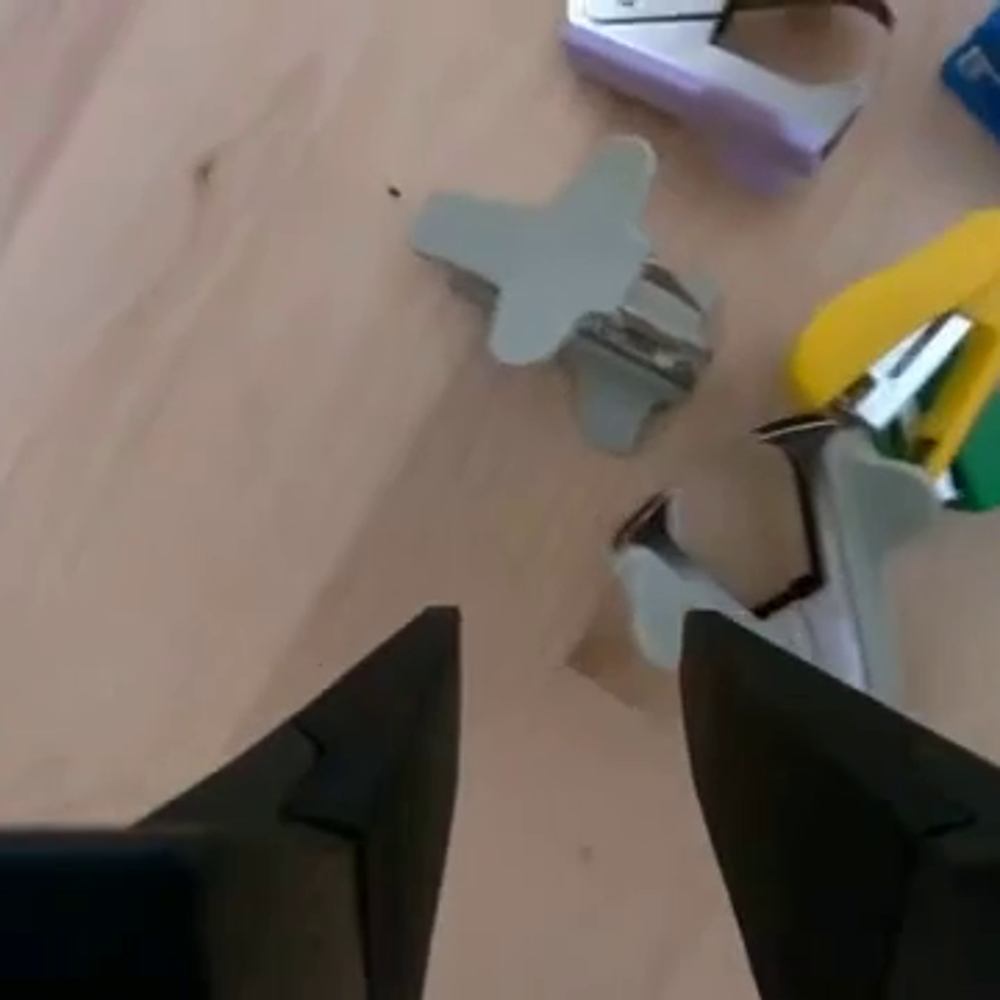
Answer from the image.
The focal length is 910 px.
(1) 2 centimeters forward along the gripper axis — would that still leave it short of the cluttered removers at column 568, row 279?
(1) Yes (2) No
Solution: 1
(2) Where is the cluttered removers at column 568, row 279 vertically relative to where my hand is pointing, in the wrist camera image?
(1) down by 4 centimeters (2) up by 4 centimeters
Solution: 2
